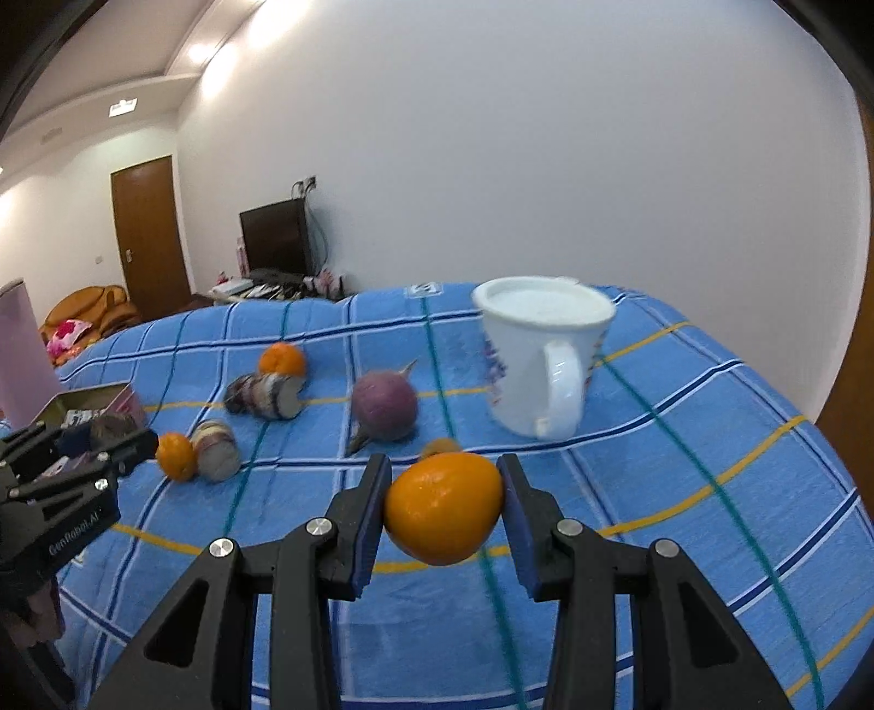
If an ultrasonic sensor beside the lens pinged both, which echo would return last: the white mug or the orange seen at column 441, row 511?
the white mug

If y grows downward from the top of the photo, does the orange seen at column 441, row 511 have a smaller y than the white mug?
no

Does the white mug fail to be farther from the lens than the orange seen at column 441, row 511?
no

